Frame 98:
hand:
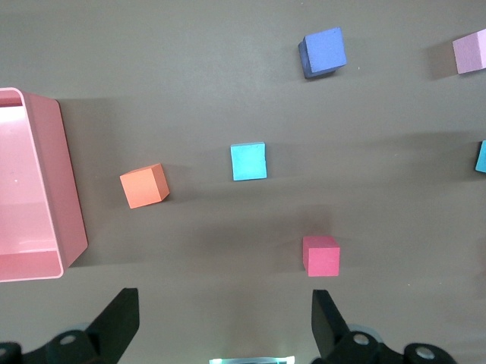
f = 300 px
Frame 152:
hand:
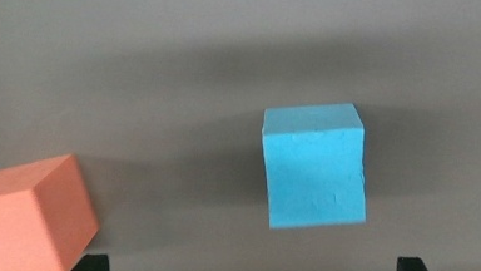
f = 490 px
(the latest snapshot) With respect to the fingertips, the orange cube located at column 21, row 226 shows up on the left side of the frame.
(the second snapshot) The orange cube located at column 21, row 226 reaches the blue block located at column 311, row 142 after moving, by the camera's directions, 6.9 inches to the right, 2.1 inches up and 0.4 inches back.
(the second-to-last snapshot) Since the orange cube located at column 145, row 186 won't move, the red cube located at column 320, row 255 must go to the left in the image to meet it.
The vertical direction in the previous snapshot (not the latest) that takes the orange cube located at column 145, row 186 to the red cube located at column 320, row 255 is down.
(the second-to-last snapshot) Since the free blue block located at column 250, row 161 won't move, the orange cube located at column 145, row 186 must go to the right in the image to meet it.
